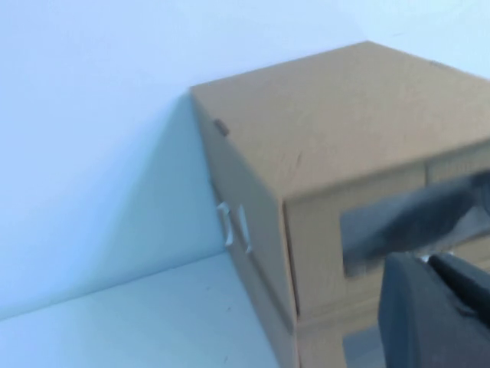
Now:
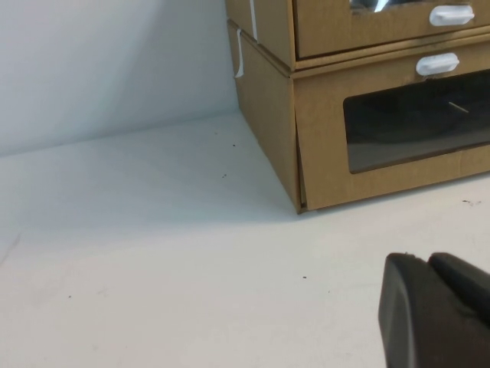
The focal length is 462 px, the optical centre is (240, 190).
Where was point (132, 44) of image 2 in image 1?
[119, 208]
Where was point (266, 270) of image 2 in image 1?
out of view
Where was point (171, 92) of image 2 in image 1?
[160, 242]
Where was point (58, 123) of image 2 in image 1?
[49, 286]
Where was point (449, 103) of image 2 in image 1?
hidden
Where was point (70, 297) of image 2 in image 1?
out of view
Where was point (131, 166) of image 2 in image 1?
[130, 343]
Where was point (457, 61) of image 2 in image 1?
hidden
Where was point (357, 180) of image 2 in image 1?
out of view
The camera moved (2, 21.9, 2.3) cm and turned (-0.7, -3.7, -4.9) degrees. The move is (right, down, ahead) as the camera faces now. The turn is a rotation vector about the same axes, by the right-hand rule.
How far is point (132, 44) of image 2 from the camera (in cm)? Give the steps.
Same point in image 1: (119, 208)
Lens distortion: small
Corrected for the turn = (119, 208) rotated by (0.7, 3.7, 4.9) degrees = (150, 193)
Shift in y = 193 - 44 = 149 px
Pixels from centre = 193 - 190 = 3 px
Depth = (focal length * move down - pixels from centre * move ahead) / shift = (462 * 21.9 - 3 * 2.3) / 149 = (10117.8 - 6.9) / 149 = 10110.9 / 149 = 67.9 cm
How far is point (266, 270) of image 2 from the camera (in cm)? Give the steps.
Same point in image 1: out of view, so can't triangulate
Depth ≈ 39.7 cm
